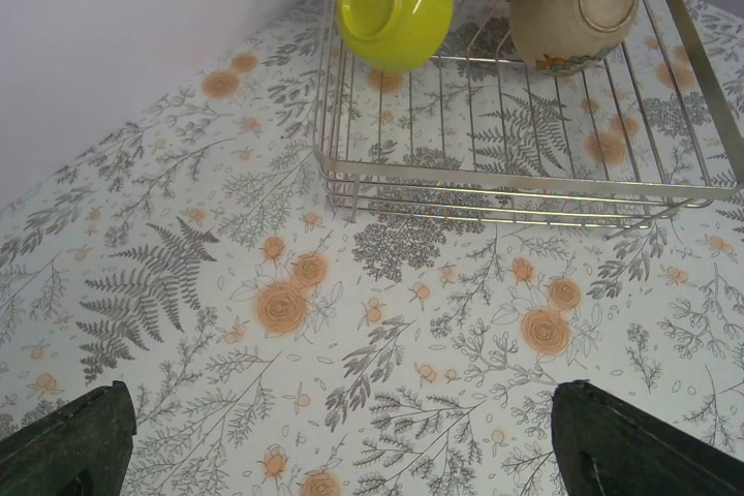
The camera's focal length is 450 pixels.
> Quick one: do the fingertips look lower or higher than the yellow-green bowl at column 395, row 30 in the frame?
Lower
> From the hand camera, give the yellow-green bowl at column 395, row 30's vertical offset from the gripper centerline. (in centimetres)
up: 7.9
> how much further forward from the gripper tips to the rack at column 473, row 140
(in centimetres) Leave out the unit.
39.0
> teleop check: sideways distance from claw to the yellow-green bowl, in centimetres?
right: 5.0
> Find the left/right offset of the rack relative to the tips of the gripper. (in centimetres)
right: 13.8
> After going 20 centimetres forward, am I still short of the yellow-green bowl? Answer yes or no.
Yes
